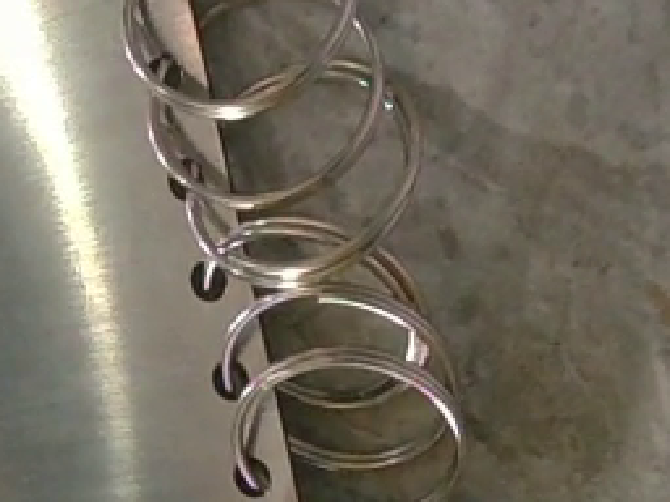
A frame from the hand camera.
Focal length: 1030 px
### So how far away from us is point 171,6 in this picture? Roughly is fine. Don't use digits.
ten centimetres

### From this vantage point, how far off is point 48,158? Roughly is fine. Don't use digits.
eleven centimetres

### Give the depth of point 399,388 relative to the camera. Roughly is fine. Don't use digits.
ten centimetres

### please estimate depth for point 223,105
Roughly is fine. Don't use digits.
ten centimetres

